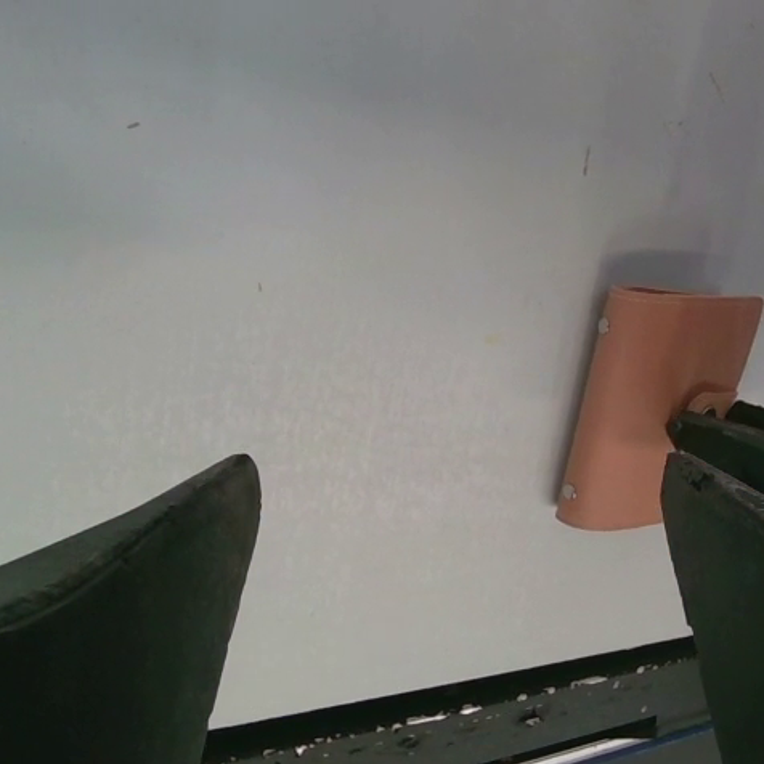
With respect to the gripper tips, the lateral displacement of the brown cover at pixel (x=673, y=349) is 86 millimetres to the right.
In the pointing direction, the distance still to close between the jaws and the brown cover at pixel (x=673, y=349) is 108 millimetres.
